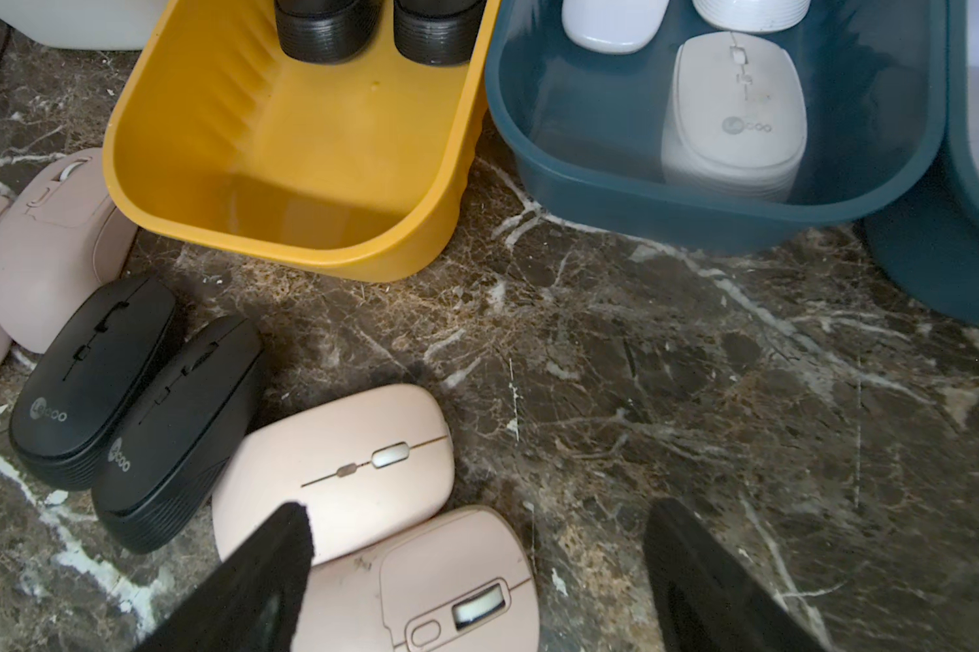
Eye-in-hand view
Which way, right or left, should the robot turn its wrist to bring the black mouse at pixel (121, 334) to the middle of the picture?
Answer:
left
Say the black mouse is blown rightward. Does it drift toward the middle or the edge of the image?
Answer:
the middle
